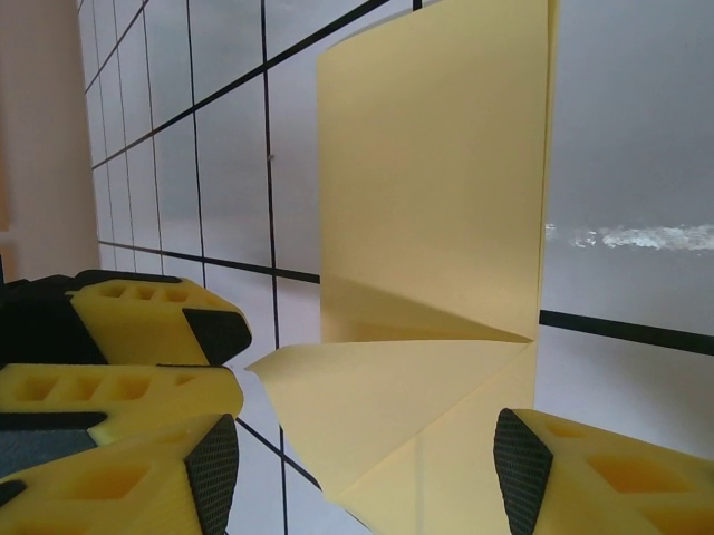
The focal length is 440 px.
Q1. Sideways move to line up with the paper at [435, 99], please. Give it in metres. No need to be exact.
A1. 0.02 metres to the right.

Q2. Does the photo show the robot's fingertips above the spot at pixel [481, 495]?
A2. Yes.

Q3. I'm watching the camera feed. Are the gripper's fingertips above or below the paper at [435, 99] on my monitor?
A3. Below.

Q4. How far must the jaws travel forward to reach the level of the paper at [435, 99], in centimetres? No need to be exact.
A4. Approximately 8 centimetres.

